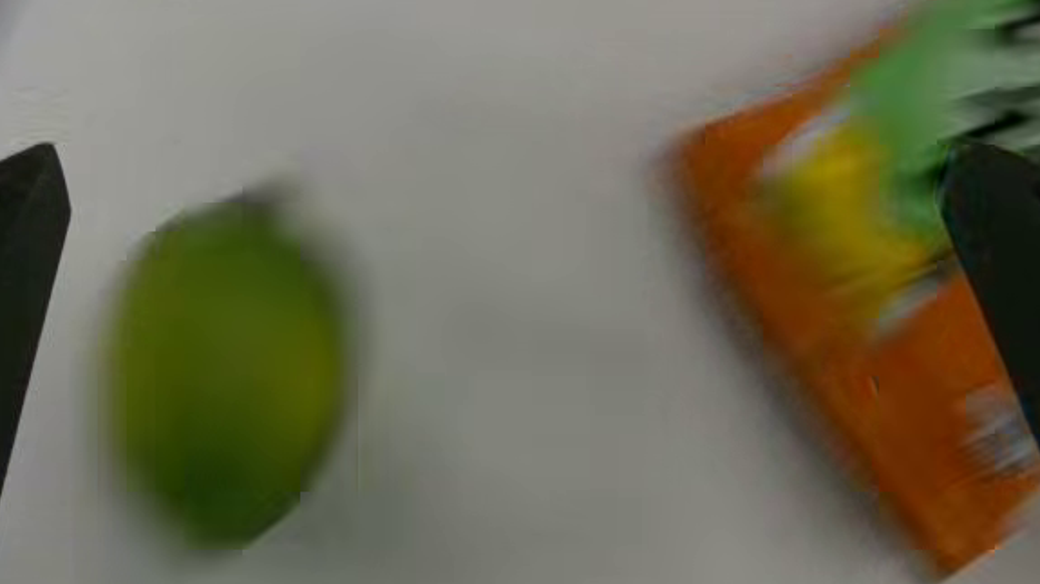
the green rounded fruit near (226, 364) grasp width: 5.7 centimeters
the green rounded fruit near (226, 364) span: 8.5 centimeters
